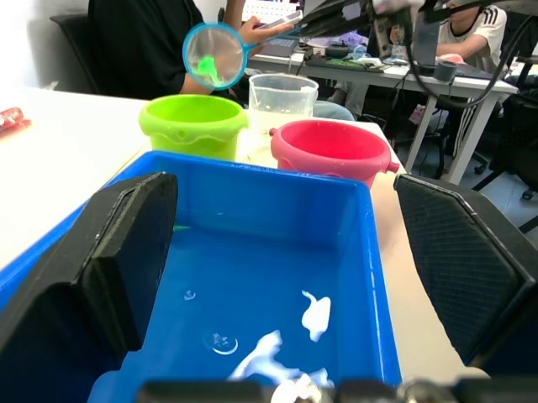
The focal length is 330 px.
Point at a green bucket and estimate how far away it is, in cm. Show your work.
Position in the image: (198, 134)
Endpoints: (139, 116), (240, 131)
Apparent size = sqrt((240 - 139)**2 + (131 - 116)**2) = 102 px
Actual size ~ 10.5 cm
Distance = focal length * actual size / apparent size = 330 * 10.5 / 102 = 34.0 cm
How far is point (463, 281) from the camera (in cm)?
6.7
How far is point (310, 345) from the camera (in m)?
0.207
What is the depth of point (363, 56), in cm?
120.3
